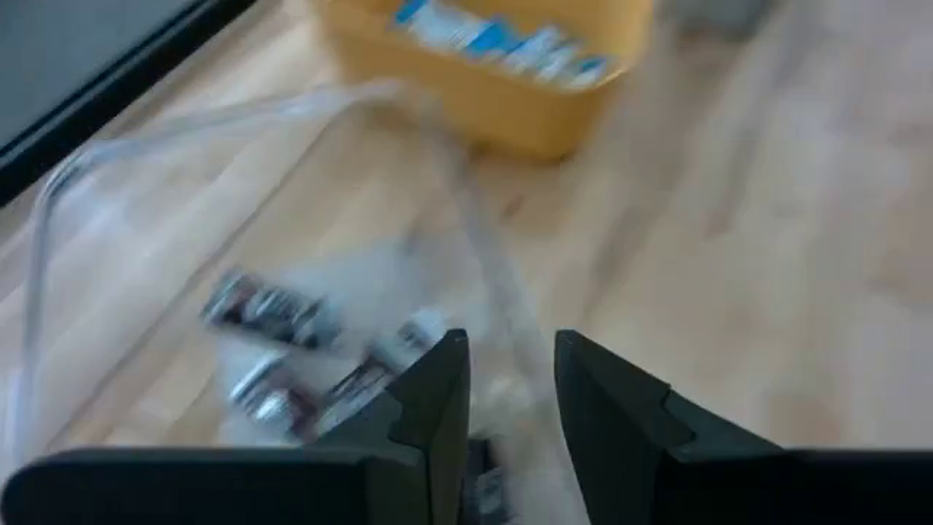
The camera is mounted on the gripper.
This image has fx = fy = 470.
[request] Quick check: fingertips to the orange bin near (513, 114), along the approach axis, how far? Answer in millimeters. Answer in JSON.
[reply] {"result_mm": 198}
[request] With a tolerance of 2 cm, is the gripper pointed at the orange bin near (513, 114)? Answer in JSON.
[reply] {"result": false}
